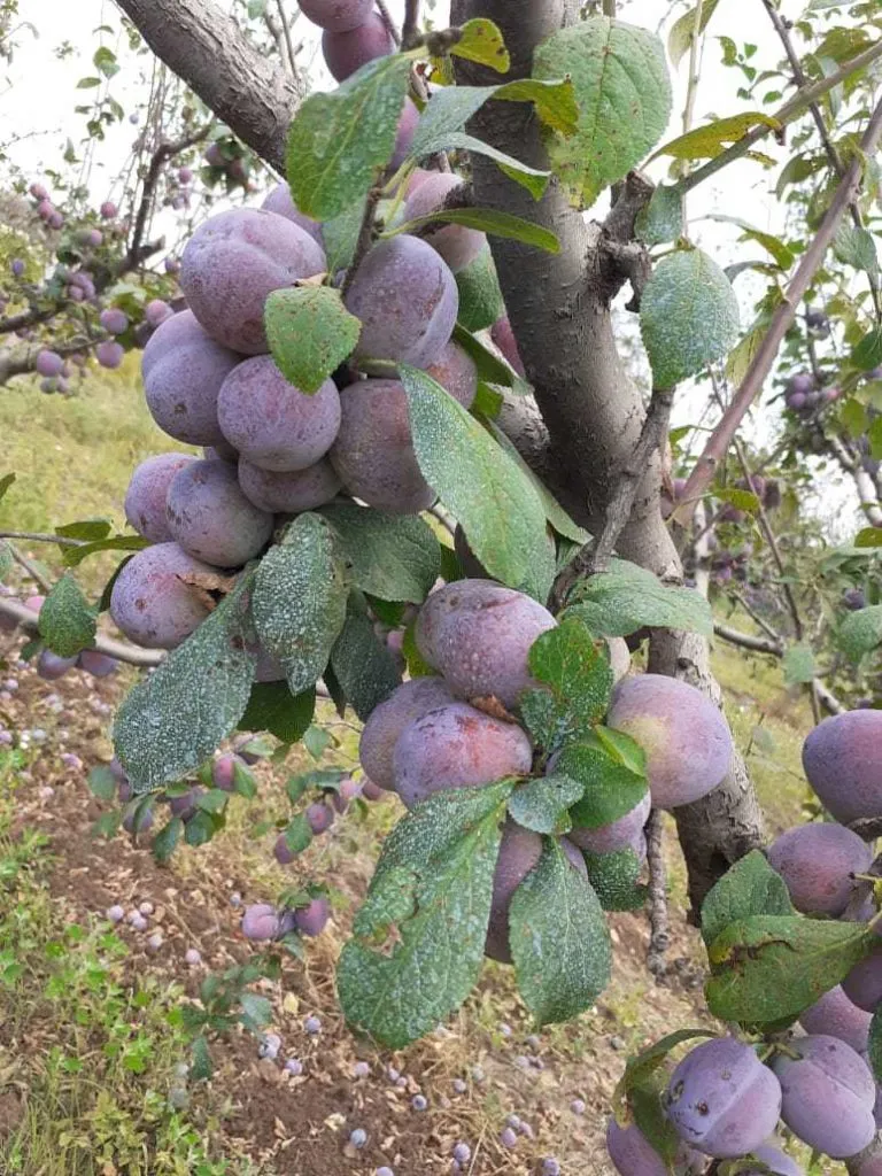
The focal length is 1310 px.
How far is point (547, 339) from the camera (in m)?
0.473
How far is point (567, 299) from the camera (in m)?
0.463
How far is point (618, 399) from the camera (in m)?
0.508
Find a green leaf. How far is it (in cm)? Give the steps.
Location: (425, 918)
Edge pixels: (378, 1039), (474, 788)
Size in the image = √((474 - 378)² + (1039 - 788)²) = 269 px
Actual size ≈ 7.2 cm
Distance = focal length × actual size / size in the image = 1310 × 7.2 / 269 = 35.1 cm
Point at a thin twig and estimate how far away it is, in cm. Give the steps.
Location: (656, 897)
Edge pixels: (654, 810), (658, 980)
Size in the image = √((658 - 654)² + (980 - 810)²) = 170 px
Actual size ≈ 5.5 cm
Distance = focal length × actual size / size in the image = 1310 × 5.5 / 170 = 42.4 cm
